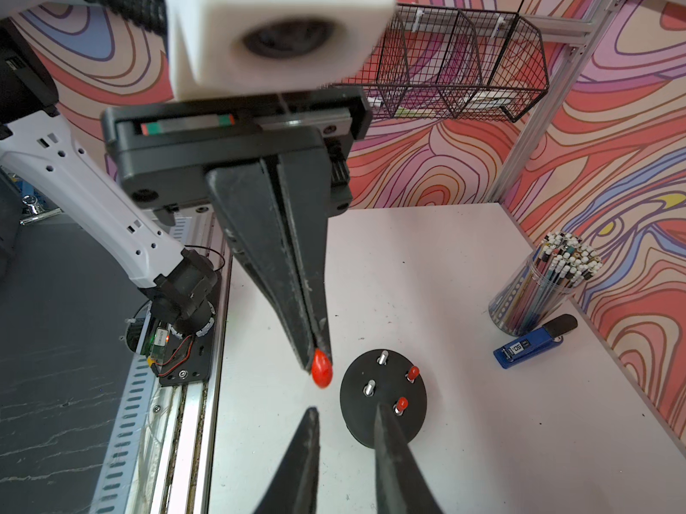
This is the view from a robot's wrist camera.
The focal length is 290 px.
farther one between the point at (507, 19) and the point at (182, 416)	the point at (507, 19)
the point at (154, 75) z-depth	21 inches
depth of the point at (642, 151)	20 inches
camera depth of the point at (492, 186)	32 inches
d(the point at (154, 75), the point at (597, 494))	37 inches
